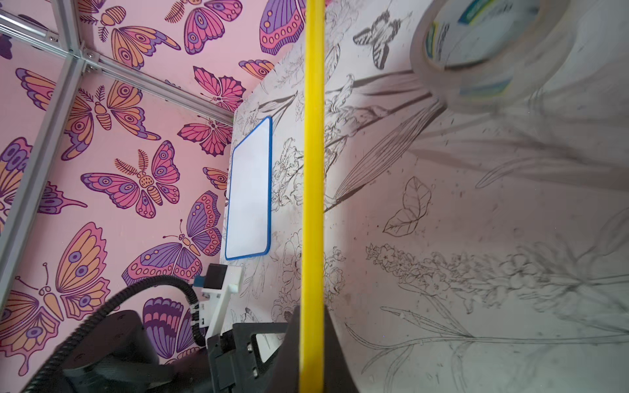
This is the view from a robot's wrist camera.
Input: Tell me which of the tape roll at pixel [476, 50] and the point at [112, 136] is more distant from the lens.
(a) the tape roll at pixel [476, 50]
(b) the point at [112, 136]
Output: b
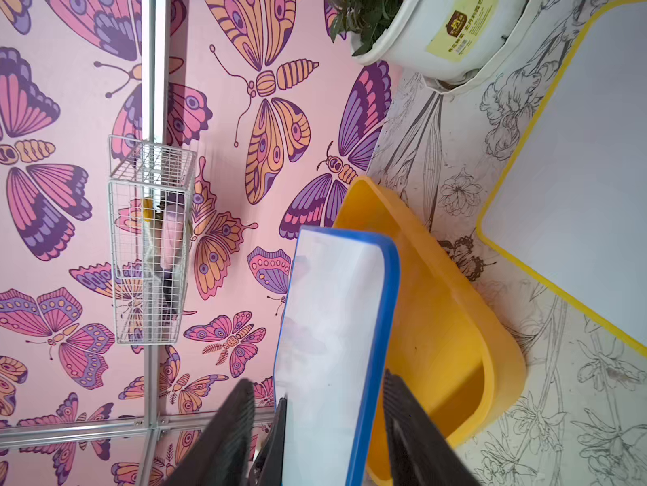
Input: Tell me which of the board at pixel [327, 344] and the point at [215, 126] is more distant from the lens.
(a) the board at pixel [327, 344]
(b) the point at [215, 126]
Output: b
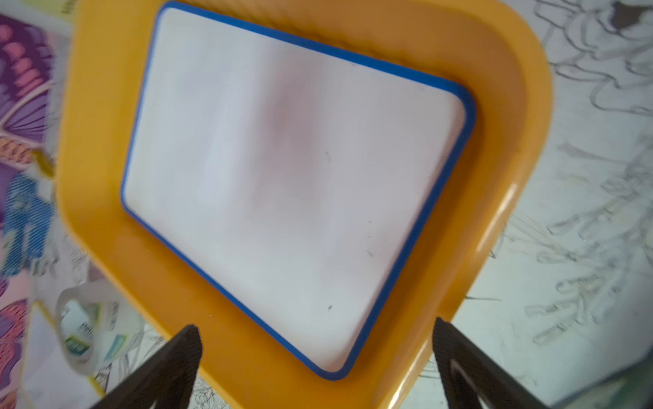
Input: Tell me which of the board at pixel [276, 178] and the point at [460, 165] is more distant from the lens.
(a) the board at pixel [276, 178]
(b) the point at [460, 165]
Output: a
